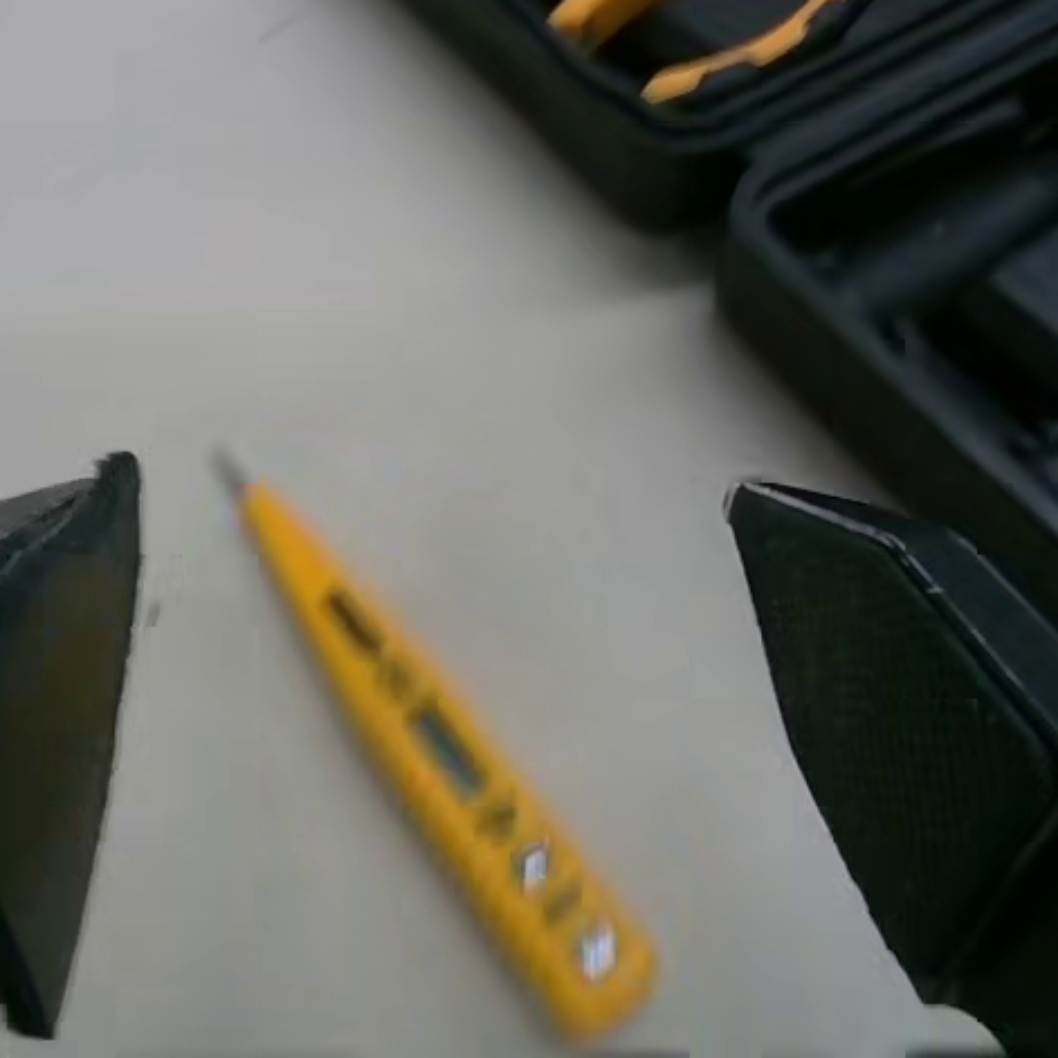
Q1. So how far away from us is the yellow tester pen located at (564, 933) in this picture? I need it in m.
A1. Approximately 0.130 m.

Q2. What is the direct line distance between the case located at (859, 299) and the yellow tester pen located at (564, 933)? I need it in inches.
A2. 5.1 in

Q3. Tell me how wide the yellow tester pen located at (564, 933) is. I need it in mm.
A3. Approximately 17 mm.

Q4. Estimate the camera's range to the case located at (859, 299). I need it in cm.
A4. Looks like 16.9 cm.

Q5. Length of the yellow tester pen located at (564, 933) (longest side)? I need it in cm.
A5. 10.9 cm end to end.

